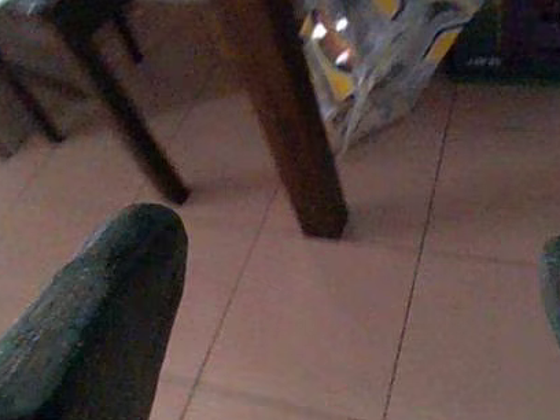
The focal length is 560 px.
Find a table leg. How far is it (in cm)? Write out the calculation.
Position in the image: (277, 85)
Edges: (233, 66), (300, 44)
Apparent span = √((300 - 233)² + (66 - 44)²) = 71 px
True span ≈ 8.6 cm
Distance = focal length × true span / apparent span = 560 × 8.6 / 71 = 67.8 cm
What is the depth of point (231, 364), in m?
0.823
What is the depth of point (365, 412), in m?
0.755
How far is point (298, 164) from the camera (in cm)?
79.0
